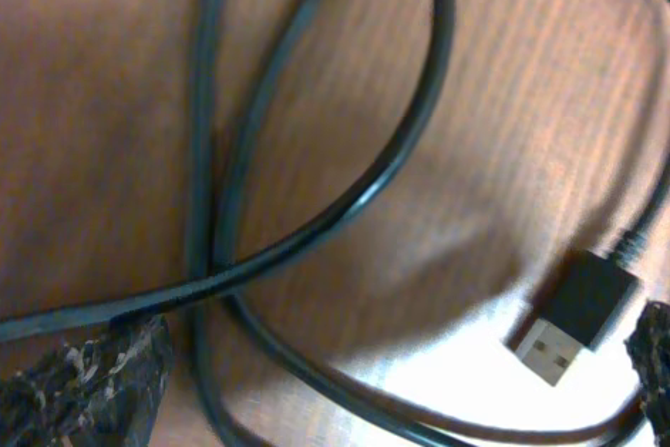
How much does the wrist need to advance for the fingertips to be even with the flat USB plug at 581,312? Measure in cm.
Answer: 2.1 centimeters
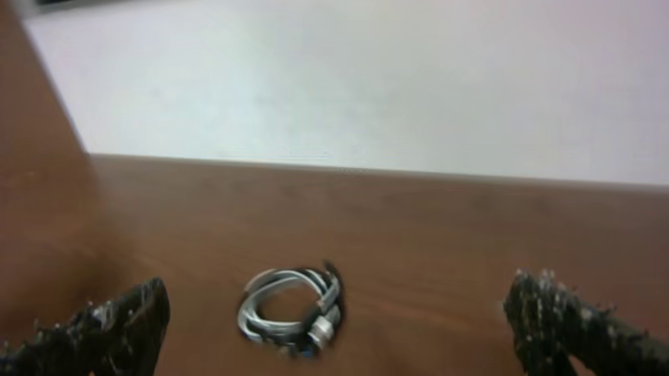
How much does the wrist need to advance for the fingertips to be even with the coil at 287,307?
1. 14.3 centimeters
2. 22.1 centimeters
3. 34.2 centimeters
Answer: 2
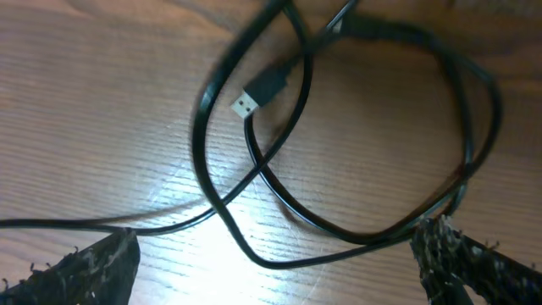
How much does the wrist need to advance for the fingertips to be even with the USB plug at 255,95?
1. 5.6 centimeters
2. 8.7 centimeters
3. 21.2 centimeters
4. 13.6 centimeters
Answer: 2
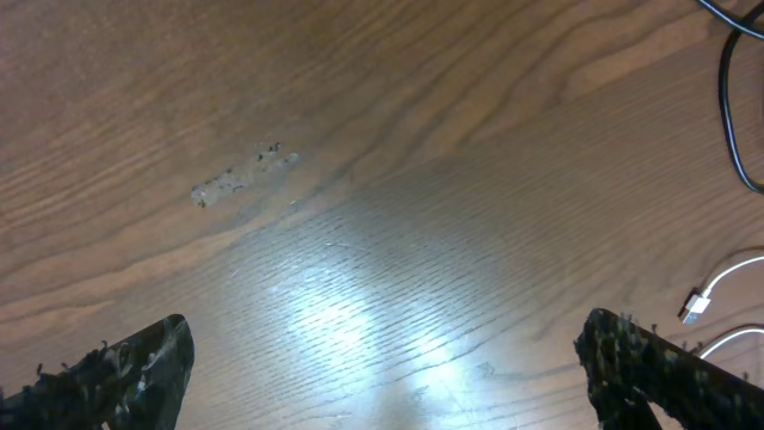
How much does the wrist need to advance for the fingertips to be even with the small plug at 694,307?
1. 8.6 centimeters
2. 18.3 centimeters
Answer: 2
